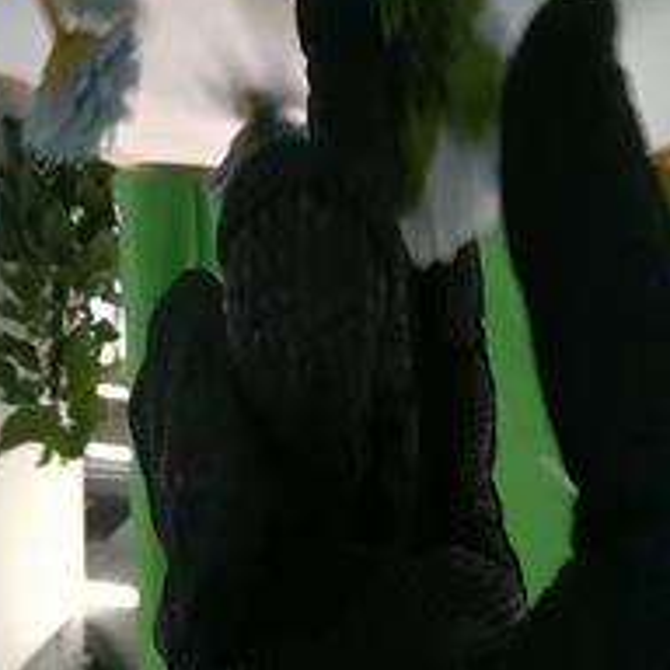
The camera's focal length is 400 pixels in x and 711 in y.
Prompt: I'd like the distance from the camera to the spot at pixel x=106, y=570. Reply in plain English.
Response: 3.17 m or so.

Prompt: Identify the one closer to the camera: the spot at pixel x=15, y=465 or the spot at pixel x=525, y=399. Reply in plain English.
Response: Should be the spot at pixel x=525, y=399.

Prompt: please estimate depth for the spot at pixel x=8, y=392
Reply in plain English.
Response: 2.22 m, roughly.

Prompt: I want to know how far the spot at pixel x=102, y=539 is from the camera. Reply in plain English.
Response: It's about 3.17 m away.

